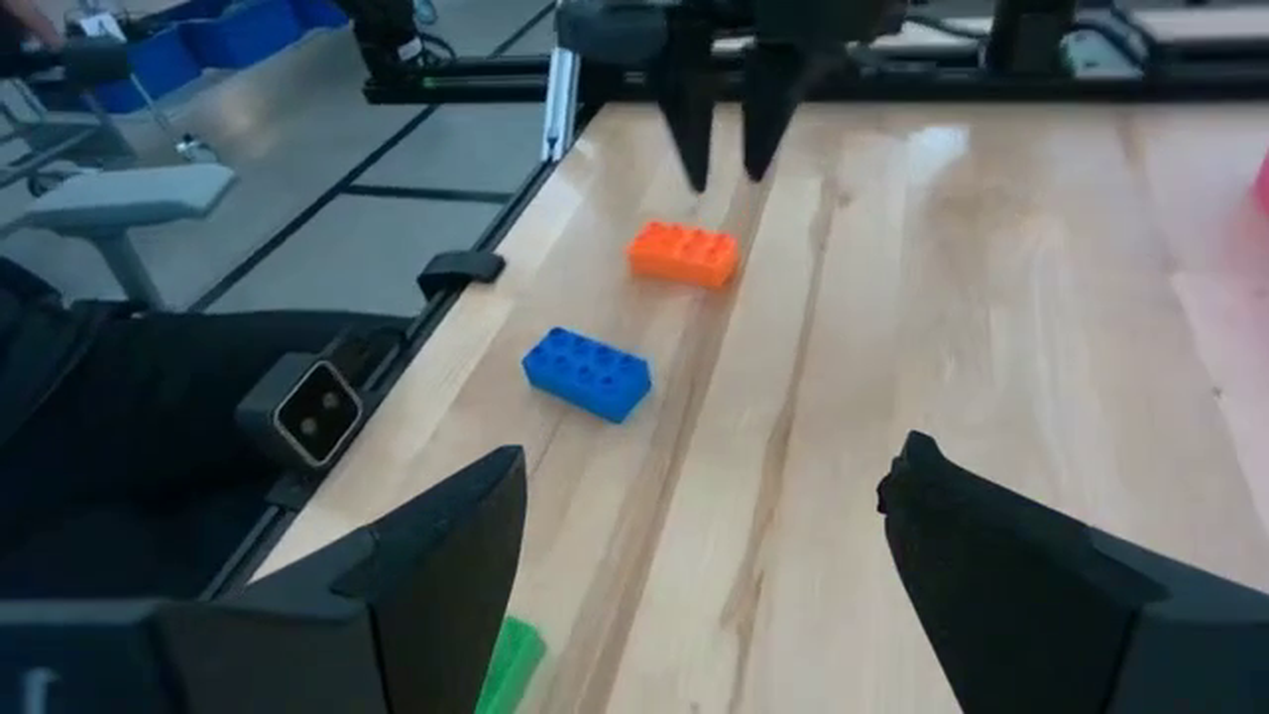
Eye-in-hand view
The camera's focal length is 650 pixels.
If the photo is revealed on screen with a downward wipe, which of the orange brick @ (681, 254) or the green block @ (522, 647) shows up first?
the orange brick
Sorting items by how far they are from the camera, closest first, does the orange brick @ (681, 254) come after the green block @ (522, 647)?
yes
